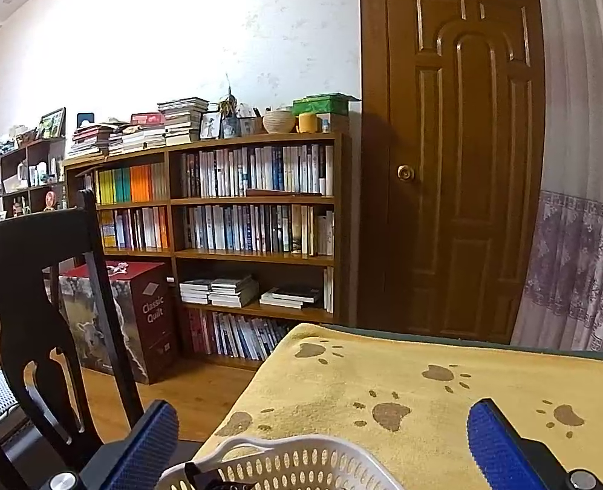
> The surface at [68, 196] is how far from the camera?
1918 mm
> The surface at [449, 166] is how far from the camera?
1533 mm
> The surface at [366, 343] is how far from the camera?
493 mm
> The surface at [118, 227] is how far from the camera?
1912 mm
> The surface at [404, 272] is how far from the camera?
1690 mm
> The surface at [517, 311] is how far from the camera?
1553 mm
